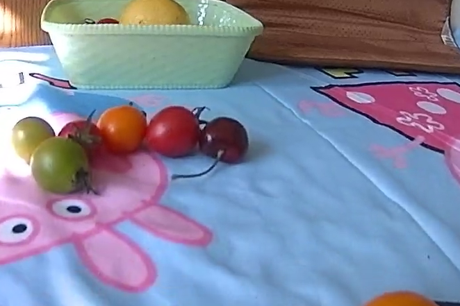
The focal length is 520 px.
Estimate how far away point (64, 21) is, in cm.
45.2
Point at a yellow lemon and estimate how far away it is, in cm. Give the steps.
Location: (155, 6)
Opposite edges: (124, 7), (183, 7)
Apparent span = 183 - 124 = 59 px
Actual span ≈ 5.2 cm
Depth = focal length * actual span / apparent span = 520 * 5.2 / 59 = 45.8 cm
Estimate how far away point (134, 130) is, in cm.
28.7
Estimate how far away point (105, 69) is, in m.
0.37
